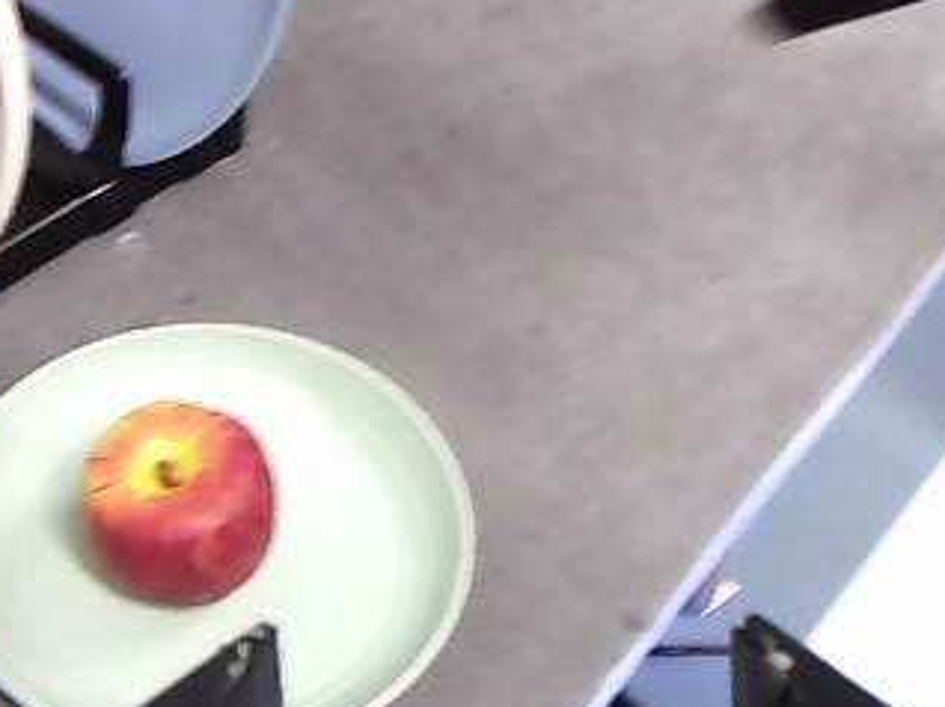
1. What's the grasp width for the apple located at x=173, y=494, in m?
~0.07m
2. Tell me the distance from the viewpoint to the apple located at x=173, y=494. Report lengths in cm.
~48cm
